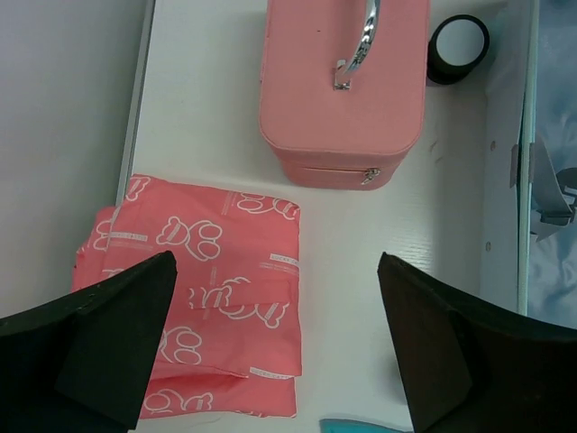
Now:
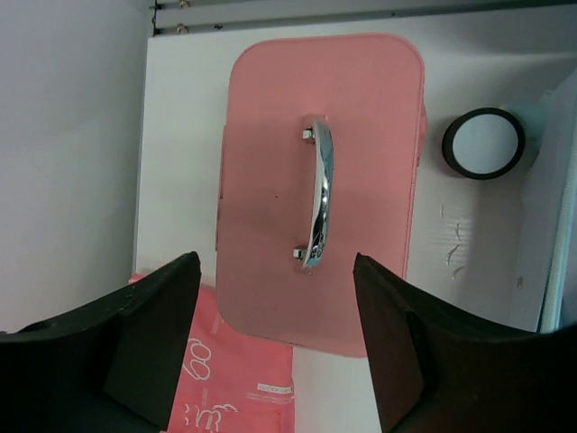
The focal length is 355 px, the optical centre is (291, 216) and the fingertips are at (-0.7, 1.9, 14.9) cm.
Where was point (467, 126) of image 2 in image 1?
[447, 29]
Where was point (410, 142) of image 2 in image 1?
out of view
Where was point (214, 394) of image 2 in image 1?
[223, 271]
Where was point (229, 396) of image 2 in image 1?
[240, 269]
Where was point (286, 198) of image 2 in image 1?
[328, 32]
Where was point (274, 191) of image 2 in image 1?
[318, 26]
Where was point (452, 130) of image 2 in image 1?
[436, 32]
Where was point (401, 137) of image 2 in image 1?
out of view
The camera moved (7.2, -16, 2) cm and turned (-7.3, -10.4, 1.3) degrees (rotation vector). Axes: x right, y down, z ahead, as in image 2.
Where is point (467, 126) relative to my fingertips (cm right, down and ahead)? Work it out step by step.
In image 1: (447, 29)
Lens distortion: small
With the camera's turn undone = (447, 29) rotated by (7.3, 10.4, -1.3) degrees = (544, -64)
Parallax in y = -64 - 126 = -190 px
Pixels from centre = -64 - 216 = -280 px
Depth = (focal length * move down - pixels from centre * move ahead) / parallax = (355 * (-16) - (-280) * 2) / (-190) = (-5680 - (-560)) / (-190) = -5120 / (-190) = 26.9 cm
Right of the camera: about 13.5 cm
Down from the camera: about -6.9 cm
Offset = (right, down, depth) - fingertips = (13.5, -6.9, 26.9) - (-0.7, 1.9, 14.9) = (14.2, -8.8, 12.0) cm
Would the fingertips close on that exact spot? no
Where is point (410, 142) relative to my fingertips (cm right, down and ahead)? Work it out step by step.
In image 1: out of view, so can't triangulate
Depth by eye: about 19.2 cm
Right of the camera = (x - centre x) * depth / focal length = (410 - 291) * 19.2 / 355 = 6.4 cm
Down from the camera = (y - centre y) * depth / focal length = (142 - 216) * 19.2 / 355 = -4.0 cm
Offset = (right, down, depth) - fingertips = (6.4, -4.0, 19.2) - (-0.7, 1.9, 14.9) = (7.1, -5.9, 4.3) cm
Would the fingertips close on that exact spot? no
